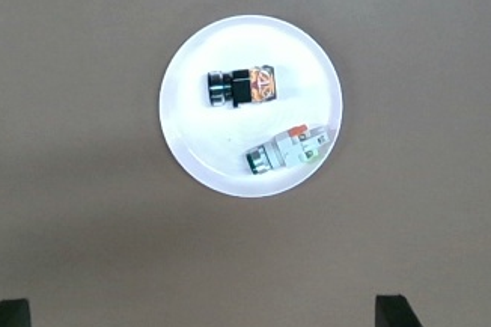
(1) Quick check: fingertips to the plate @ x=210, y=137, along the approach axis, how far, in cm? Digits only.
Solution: 44
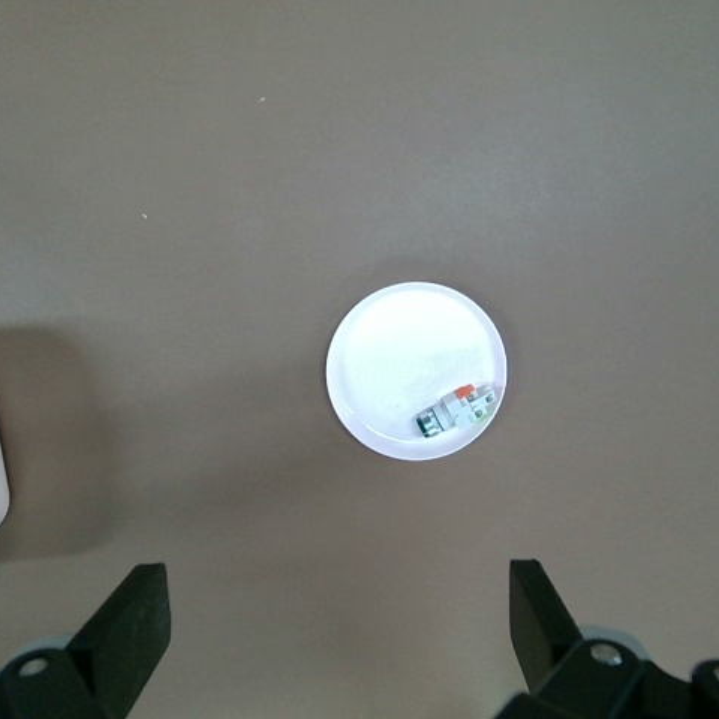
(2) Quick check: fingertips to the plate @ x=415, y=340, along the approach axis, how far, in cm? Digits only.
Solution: 44
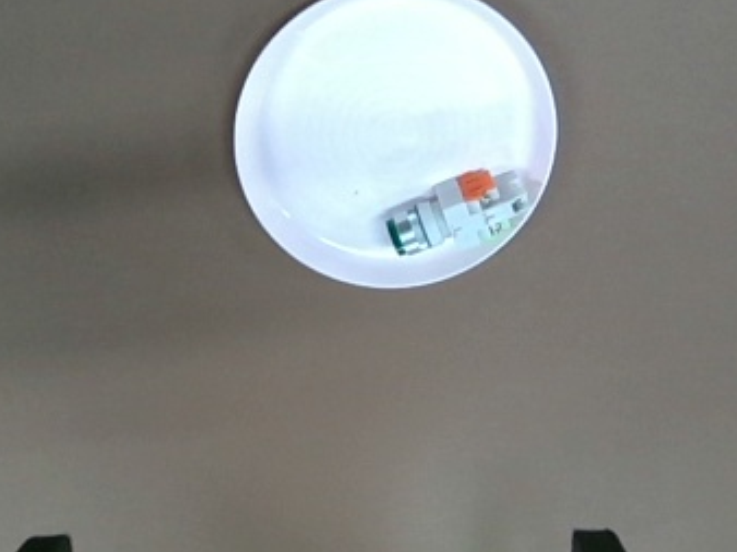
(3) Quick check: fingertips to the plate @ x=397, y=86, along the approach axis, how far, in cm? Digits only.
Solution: 33
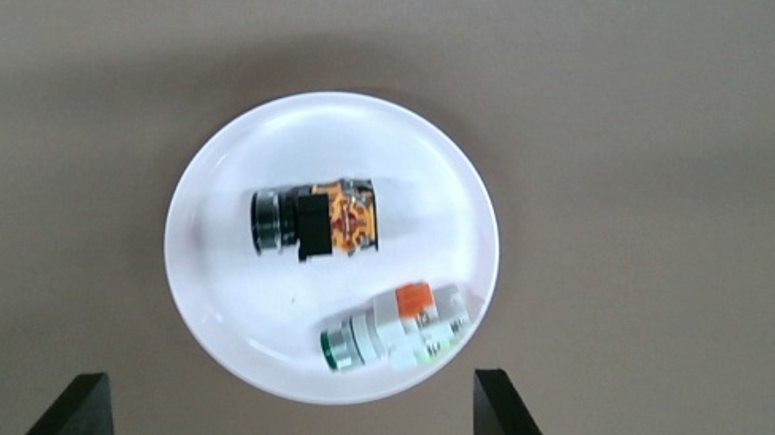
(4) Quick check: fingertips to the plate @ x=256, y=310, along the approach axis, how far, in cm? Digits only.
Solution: 20
